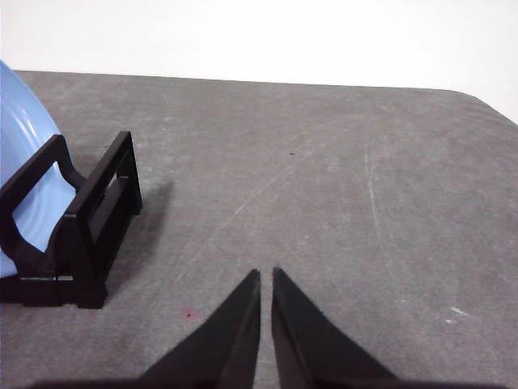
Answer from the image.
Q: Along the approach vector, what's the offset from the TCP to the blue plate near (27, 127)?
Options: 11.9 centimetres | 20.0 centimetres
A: 20.0 centimetres
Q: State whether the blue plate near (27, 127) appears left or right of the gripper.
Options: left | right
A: left
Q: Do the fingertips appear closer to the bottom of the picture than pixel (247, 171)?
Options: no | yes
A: yes
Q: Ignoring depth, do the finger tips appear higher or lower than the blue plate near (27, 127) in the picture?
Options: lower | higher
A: lower
